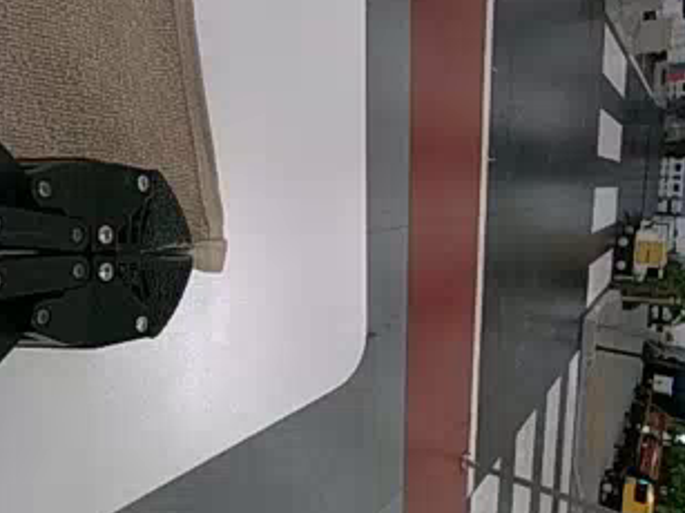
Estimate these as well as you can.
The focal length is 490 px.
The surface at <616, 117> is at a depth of 679cm.
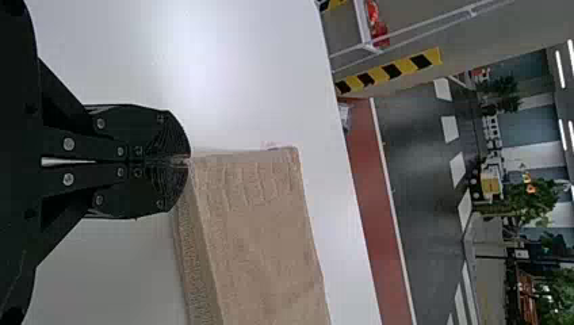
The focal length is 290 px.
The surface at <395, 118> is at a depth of 360cm.
